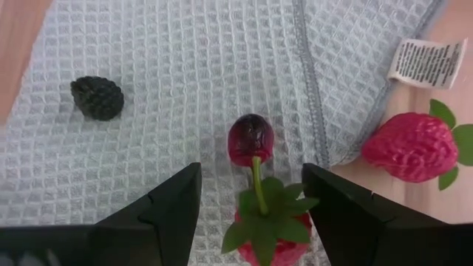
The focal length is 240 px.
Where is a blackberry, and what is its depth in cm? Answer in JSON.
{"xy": [97, 97], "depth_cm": 11.7}
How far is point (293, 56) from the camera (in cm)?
12.9
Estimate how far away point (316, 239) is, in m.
0.109
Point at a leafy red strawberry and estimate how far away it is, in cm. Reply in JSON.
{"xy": [263, 240], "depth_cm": 8.5}
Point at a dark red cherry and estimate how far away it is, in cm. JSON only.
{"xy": [251, 138], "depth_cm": 10.1}
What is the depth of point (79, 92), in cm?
11.5
